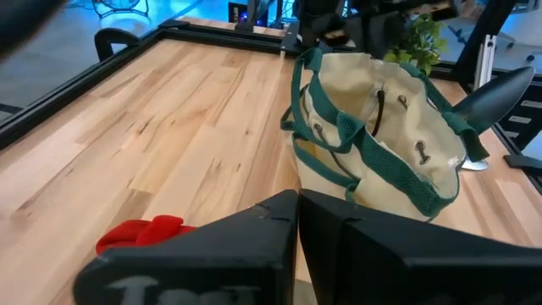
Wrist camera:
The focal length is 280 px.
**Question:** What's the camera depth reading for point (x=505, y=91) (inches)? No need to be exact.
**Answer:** 9 inches.

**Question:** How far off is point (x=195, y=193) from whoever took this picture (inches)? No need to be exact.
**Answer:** 13 inches.

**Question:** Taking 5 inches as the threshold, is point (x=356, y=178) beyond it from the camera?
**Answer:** Yes.

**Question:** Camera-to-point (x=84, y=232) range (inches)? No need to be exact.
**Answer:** 11 inches.

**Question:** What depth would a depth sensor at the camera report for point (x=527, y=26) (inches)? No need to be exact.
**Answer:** 125 inches.

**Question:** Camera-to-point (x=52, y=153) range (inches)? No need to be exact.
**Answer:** 14 inches.

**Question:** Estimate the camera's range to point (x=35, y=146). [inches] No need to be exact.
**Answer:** 15 inches.

